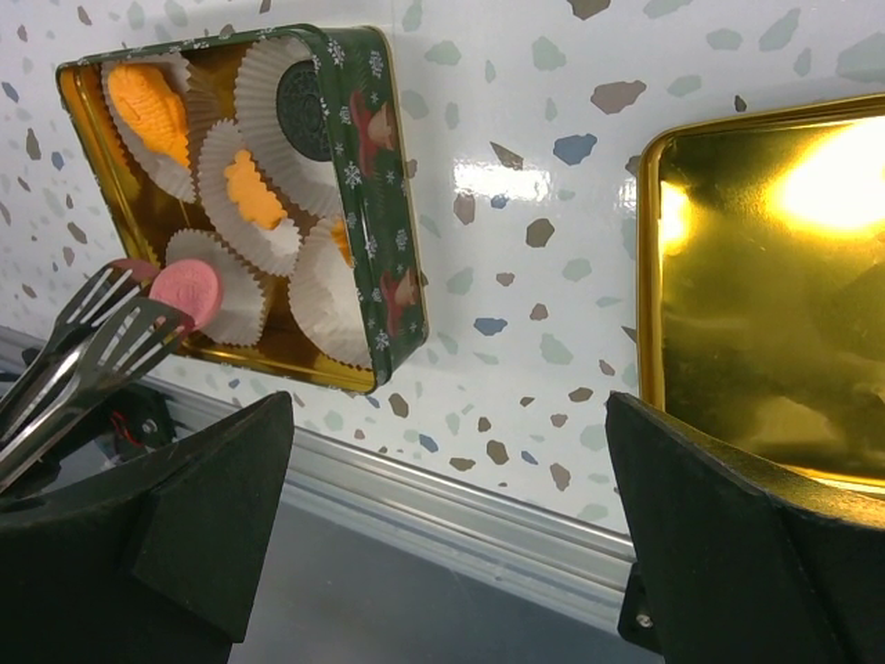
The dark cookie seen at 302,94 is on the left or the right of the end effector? I'm going with left.
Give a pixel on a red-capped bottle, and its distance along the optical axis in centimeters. This image doesn't seem to have a red-capped bottle in it.
